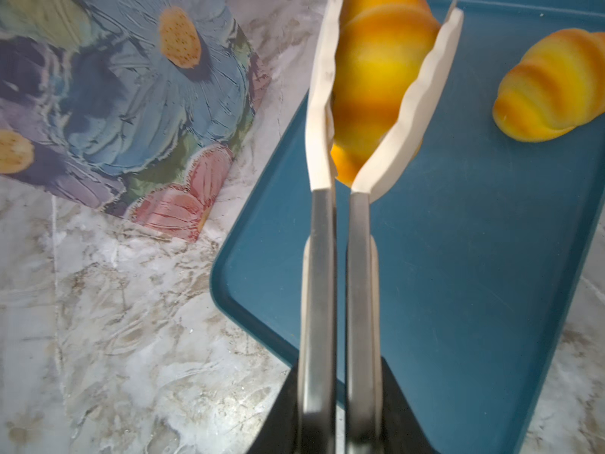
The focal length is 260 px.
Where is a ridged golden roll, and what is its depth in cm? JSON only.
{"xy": [389, 30], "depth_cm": 10.1}
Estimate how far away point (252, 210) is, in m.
0.26
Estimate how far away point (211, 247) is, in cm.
27.2
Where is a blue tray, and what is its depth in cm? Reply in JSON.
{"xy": [485, 220], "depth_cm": 20.2}
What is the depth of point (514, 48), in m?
0.24
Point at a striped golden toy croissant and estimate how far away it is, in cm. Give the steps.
Location: (566, 82)
Opposite edges: (534, 44), (585, 123)
Size in the image = √((585 - 534)² + (123 - 44)²) = 94 px
Real size ≈ 6.6 cm
Depth = focal length · real size / size in the image = 260 · 6.6 / 94 = 18.3 cm
